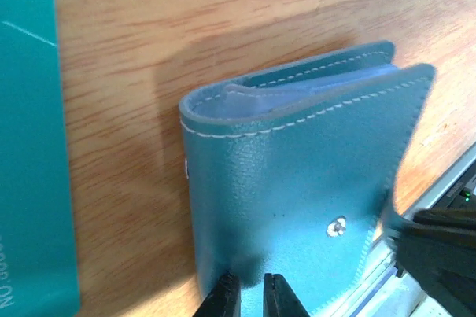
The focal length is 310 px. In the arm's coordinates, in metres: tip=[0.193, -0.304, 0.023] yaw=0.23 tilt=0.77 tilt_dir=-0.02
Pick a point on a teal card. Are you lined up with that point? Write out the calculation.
Teal card: at (39, 283)
Spot straight below the gripper: (250, 289)
Error right in the picture: about -0.045 m
Error up in the picture: about 0.028 m
Picture right, in the arm's axes = (cos(yaw), sin(yaw)) = (cos(0.23), sin(0.23)) = (0.974, 0.228)
Picture up, in the arm's axes = (-sin(yaw), cos(yaw)) = (-0.228, 0.974)
Move = error right * picture right + error up * picture up = -0.045 * (0.974, 0.228) + 0.028 * (-0.228, 0.974) = (-0.050, 0.017) m
Goal = tip + move = (0.193, -0.304) + (-0.050, 0.017) = (0.143, -0.287) m
Length of the move = sqrt((-0.050)^2 + 0.017^2) = 0.053 m
Lined up (within 0.02 m)? 0.053 >= 0.02, so no
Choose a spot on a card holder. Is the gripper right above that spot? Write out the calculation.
Card holder: at (296, 145)
Spot straight below the gripper: (250, 289)
Error right in the picture: about 0.011 m
Error up in the picture: about 0.048 m
Picture right, in the arm's axes = (cos(yaw), sin(yaw)) = (cos(0.23), sin(0.23)) = (0.974, 0.228)
Picture up, in the arm's axes = (-sin(yaw), cos(yaw)) = (-0.228, 0.974)
Move = error right * picture right + error up * picture up = 0.011 * (0.974, 0.228) + 0.048 * (-0.228, 0.974) = (0.000, 0.049) m
Goal = tip + move = (0.193, -0.304) + (0.000, 0.049) = (0.193, -0.255) m
Length of the move = sqrt(0.000^2 + 0.049^2) = 0.049 m
Lined up (within 0.02 m)? 0.049 >= 0.02, so no
